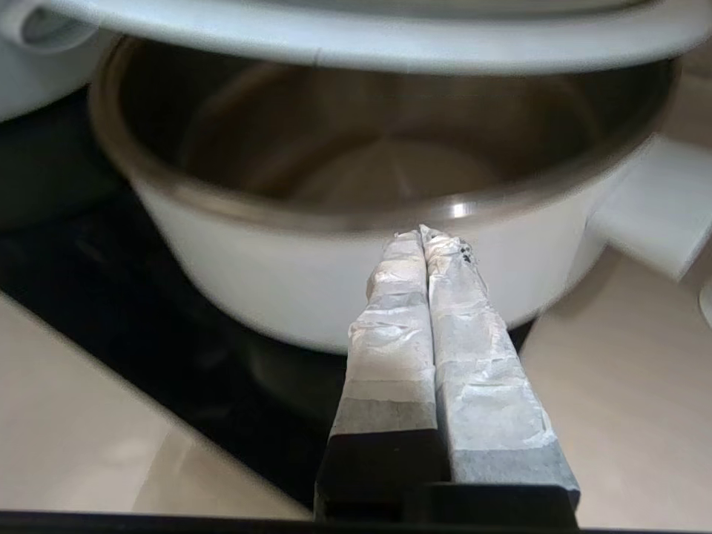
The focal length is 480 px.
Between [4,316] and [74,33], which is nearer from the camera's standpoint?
[4,316]

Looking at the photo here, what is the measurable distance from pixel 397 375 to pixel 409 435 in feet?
0.038

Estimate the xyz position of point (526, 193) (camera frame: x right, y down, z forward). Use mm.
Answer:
(72, -31, 196)

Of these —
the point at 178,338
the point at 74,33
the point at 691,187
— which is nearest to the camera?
the point at 691,187

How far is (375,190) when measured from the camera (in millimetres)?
355

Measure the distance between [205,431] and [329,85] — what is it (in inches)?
11.02

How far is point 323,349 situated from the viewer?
0.280 metres

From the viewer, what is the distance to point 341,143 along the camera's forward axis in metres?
0.395

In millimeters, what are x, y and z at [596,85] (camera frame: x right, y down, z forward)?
(145, -109, 276)

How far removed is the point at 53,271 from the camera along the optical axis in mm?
350

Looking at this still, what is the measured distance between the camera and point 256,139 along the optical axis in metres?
0.385

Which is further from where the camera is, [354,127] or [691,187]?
[354,127]

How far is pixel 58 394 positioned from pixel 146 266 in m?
0.099

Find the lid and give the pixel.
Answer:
(391, 38)

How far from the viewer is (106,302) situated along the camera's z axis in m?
0.325

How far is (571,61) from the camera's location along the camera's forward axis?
0.158m

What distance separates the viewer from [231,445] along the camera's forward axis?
25.0 cm

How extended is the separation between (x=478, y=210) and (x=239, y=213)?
100mm
